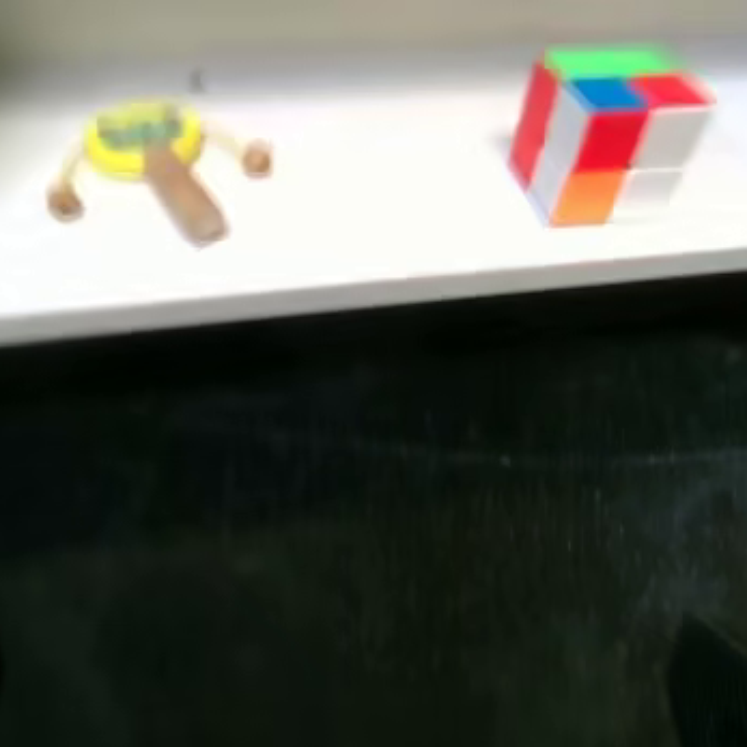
**Question:** How far apart sideways are the gripper tips and the cube near 608,134, and in what direction?
**Answer:** Close to 9.6cm to the right.

**Question:** Are my fingertips within 16cm of the rattle near 156,160? Answer yes or no.
**Answer:** no

**Question:** find the forward offset of the cube near 608,134 from the fingertips along the gripper's pointing direction
**Answer:** Roughly 20.0cm.

**Question:** According to the camera on the gripper, do we move up or down to point at the cube near 608,134?
**Answer:** Go up to aim at the cube near 608,134.

